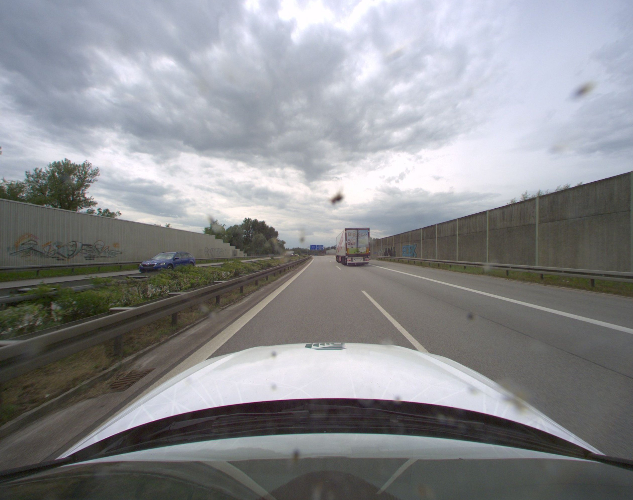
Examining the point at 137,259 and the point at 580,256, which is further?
the point at 137,259

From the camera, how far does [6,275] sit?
1378 cm

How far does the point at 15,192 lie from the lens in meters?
35.8

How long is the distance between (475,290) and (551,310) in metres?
3.01

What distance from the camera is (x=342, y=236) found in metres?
28.3

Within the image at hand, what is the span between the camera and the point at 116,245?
22.3 m

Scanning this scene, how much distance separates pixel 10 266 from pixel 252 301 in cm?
1732

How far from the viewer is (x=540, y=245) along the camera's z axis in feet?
40.6

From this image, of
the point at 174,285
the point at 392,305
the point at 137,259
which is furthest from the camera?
the point at 137,259

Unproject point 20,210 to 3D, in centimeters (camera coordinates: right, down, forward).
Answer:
(-1794, -240, 1519)

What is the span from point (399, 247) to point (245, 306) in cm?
3377

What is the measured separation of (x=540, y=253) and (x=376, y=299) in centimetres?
1105

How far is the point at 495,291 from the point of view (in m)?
8.45

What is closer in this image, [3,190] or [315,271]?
[315,271]

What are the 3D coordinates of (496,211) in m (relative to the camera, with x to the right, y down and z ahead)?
(11.88, -2.50, 15.72)

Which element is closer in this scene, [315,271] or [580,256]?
[580,256]

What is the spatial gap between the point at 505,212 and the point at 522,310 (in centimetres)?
1197

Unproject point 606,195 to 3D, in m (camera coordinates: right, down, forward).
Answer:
(11.53, -2.15, 9.39)

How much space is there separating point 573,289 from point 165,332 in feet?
42.1

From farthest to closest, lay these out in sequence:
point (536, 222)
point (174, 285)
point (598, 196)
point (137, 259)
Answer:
point (137, 259) > point (536, 222) > point (598, 196) > point (174, 285)

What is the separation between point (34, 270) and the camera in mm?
14344

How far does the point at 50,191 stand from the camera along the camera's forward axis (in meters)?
39.9

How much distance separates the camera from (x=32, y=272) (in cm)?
1551
